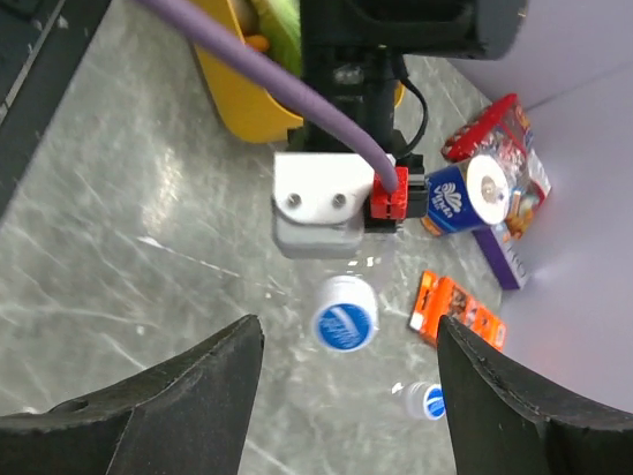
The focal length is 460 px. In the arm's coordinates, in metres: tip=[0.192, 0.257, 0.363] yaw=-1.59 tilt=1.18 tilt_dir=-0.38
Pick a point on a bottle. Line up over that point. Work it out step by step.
Bottle: at (340, 289)
Where the gripper would land: (112, 338)
Gap right in the picture ≈ 0.031 m
Gap up in the picture ≈ 0.020 m
Picture right, in the arm's axes = (cos(yaw), sin(yaw)) = (cos(-1.59), sin(-1.59)) = (-0.019, -1.000)
Picture up, in the arm's axes = (-sin(yaw), cos(yaw)) = (1.000, -0.019)
Move = gap right × picture right + gap up × picture up = 0.031 × (-0.019, -1.000) + 0.020 × (1.000, -0.019) = (0.019, -0.031) m
Goal = tip + move = (0.192, 0.257) + (0.019, -0.031) = (0.211, 0.226) m
Distance to move = √(0.019² + (-0.031)²) = 0.036 m
Already lined up (within 0.02 m)? 0.036 ≥ 0.02, so no
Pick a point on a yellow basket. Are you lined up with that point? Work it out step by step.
Yellow basket: at (251, 112)
Where the gripper would land: (112, 338)
Gap right in the picture ≈ 0.094 m
Gap up in the picture ≈ 0.228 m
Picture right, in the arm's axes = (cos(yaw), sin(yaw)) = (cos(-1.59), sin(-1.59)) = (-0.019, -1.000)
Picture up, in the arm's axes = (-sin(yaw), cos(yaw)) = (1.000, -0.019)
Move = gap right × picture right + gap up × picture up = 0.094 × (-0.019, -1.000) + 0.228 × (1.000, -0.019) = (0.226, -0.098) m
Goal = tip + move = (0.192, 0.257) + (0.226, -0.098) = (0.418, 0.159) m
Distance to move = √(0.226² + (-0.098)²) = 0.246 m
Lined up (within 0.02 m)? 0.246 ≥ 0.02, so no
